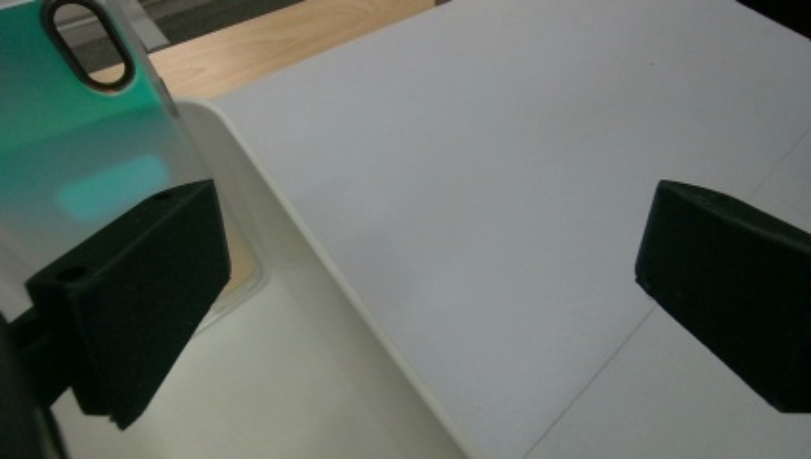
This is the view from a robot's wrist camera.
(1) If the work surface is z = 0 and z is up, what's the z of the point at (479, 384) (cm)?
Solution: 0.0
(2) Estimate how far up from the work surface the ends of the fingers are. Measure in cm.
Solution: 12.8
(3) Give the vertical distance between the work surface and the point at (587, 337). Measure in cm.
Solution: 0.0
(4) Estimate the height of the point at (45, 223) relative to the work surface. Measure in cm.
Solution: 6.1
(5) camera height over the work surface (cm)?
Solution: 21.6
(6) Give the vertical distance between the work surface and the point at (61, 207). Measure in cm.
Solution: 6.6
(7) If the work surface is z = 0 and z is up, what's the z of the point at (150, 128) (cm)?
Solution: 8.7
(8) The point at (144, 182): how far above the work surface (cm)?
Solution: 6.5
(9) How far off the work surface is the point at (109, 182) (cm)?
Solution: 7.0
